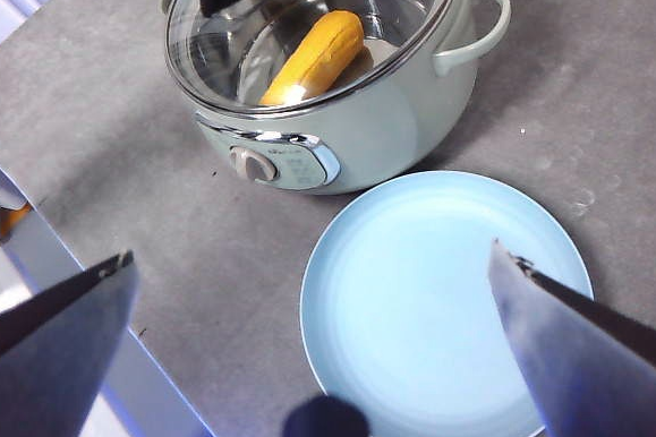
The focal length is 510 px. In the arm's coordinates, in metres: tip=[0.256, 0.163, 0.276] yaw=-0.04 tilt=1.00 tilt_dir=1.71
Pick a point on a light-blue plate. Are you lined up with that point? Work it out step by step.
Light-blue plate: pixel (403, 336)
Going straight down, the gripper lands at: (422, 421)
Error right in the picture ≈ 0.023 m, ignoring height (the point only appears left of the landing spot because of the viewpoint)
Error up in the picture ≈ -0.029 m, ignoring height (the point only appears above the landing spot because of the viewpoint)
Picture right, in the arm's axes = (cos(yaw), sin(yaw)) = (cos(-0.04), sin(-0.04)) = (0.999, -0.040)
Picture up, in the arm's axes = (-sin(yaw), cos(yaw)) = (0.040, 0.999)
Move = error right · picture right + error up · picture up = 0.023 · (0.999, -0.040) + (-0.029) · (0.040, 0.999) = (0.022, -0.030) m
Target = tip + move = (0.256, 0.163) + (0.022, -0.030) = (0.278, 0.133) m
Length of the move = √(0.022² + (-0.030)²) = 0.037 m
Lined up (within 0.02 m)? 0.037 ≥ 0.02, so no
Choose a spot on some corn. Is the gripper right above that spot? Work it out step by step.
Corn: pixel (330, 45)
Going straight down, the gripper lands at: (422, 421)
Error right in the picture ≈ -0.036 m
Error up in the picture ≈ 0.270 m
Picture right, in the arm's axes = (cos(yaw), sin(yaw)) = (cos(-0.04), sin(-0.04)) = (0.999, -0.040)
Picture up, in the arm's axes = (-sin(yaw), cos(yaw)) = (0.040, 0.999)
Move = error right · picture right + error up · picture up = -0.036 · (0.999, -0.040) + 0.270 · (0.040, 0.999) = (-0.025, 0.271) m
Target = tip + move = (0.256, 0.163) + (-0.025, 0.271) = (0.231, 0.434) m
Length of the move = √((-0.025)² + 0.271²) = 0.272 m
Lined up (within 0.02 m)? 0.272 ≥ 0.02, so no
